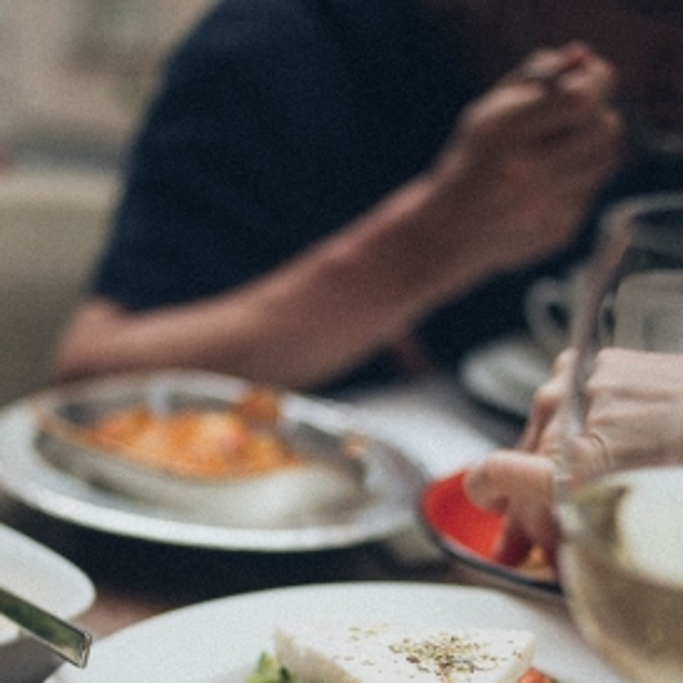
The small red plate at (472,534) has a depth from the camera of 84.3 cm.
